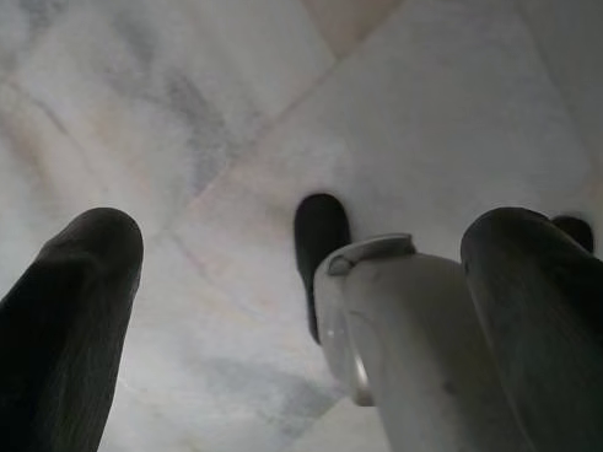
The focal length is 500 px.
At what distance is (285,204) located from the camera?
0.615 metres

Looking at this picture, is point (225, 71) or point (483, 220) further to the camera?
point (225, 71)

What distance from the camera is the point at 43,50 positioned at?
581mm

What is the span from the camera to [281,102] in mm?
599

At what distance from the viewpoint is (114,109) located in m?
0.594

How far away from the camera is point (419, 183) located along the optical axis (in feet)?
2.025

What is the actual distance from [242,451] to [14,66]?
571 millimetres

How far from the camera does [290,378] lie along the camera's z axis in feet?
2.116

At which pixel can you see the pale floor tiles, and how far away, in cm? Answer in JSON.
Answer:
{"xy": [57, 74], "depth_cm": 58.5}

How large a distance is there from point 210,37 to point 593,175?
498mm

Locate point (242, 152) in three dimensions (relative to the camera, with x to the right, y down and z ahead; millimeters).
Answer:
(-73, -90, 606)

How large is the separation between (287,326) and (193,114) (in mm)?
290

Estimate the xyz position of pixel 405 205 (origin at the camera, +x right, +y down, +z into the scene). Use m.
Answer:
(0.127, -0.025, 0.620)

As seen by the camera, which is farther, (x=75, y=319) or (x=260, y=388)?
(x=260, y=388)

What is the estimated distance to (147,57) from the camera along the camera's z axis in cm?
58.6

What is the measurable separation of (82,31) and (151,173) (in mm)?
192

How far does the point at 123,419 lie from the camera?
2.119 ft
